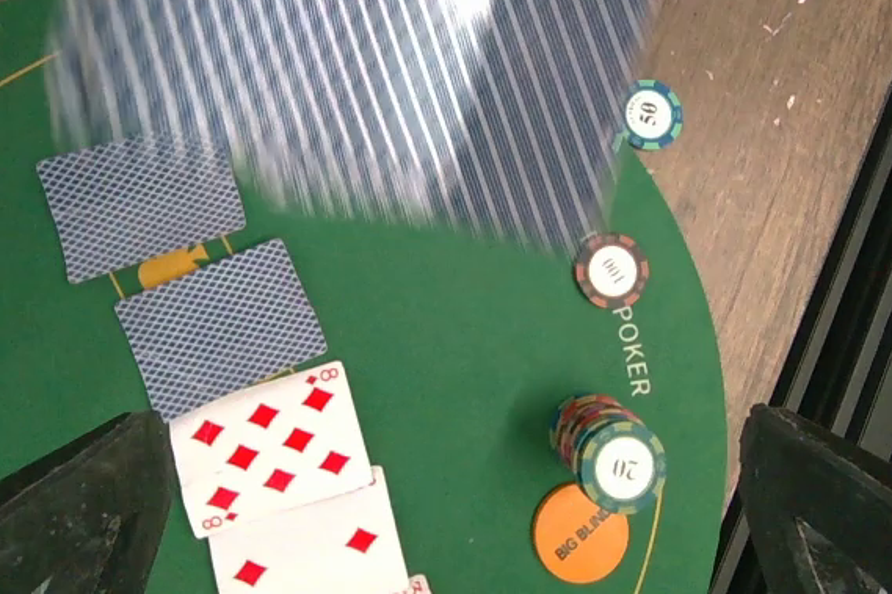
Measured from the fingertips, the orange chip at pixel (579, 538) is 252 millimetres away.
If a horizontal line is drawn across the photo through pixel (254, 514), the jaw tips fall above it.
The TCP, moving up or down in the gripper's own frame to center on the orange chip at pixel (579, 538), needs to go 200 millimetres down.
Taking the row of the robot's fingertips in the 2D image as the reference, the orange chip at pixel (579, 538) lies below it.
